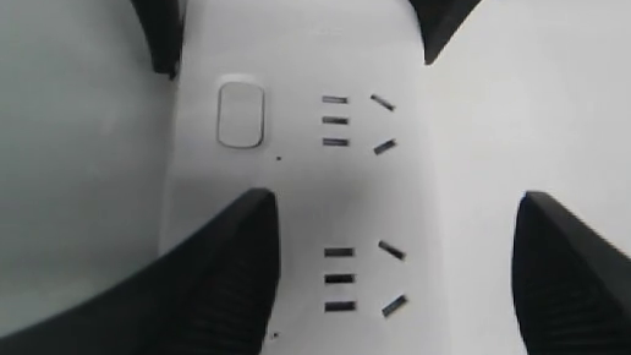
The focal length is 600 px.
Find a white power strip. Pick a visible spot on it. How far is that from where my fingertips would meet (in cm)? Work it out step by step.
Where the fingertips would meet: pixel (397, 264), depth ≈ 12.0 cm
White power strip: pixel (302, 59), depth ≈ 16.1 cm
Ahead = object depth − fingertip depth = 16.1 − 12.0 = 4.1 cm
Right of the fingertips ≈ -2.5 cm
Down from the fingertips ≈ -4.3 cm
Distance = √(ahead² + right² + down²) = √(4.1² + (-2.5)² + (-4.3)²) = 6.4 cm
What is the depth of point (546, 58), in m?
0.233
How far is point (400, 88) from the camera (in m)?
0.168
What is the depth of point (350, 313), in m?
0.139
